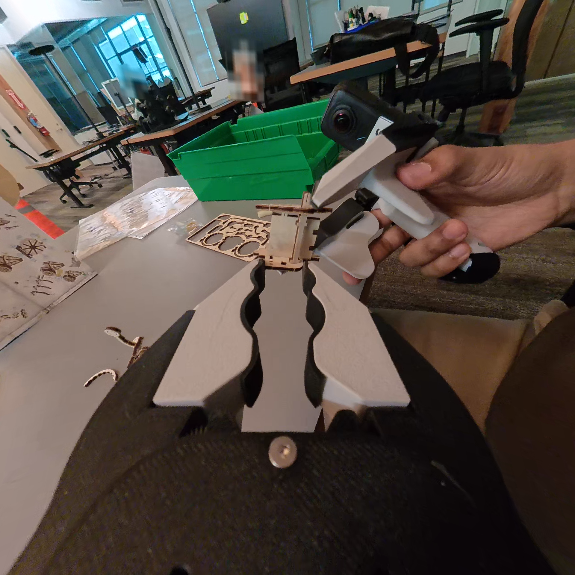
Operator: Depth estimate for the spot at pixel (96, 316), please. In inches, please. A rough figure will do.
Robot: 13 inches
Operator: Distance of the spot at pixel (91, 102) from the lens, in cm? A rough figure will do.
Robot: 479 centimetres
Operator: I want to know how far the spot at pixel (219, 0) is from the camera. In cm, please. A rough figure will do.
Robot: 450 centimetres
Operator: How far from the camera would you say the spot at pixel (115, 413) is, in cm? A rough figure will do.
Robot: 6 centimetres
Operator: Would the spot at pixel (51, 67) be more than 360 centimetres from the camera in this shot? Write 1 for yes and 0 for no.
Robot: 1
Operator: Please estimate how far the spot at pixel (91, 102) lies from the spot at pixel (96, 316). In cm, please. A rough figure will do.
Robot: 685 centimetres
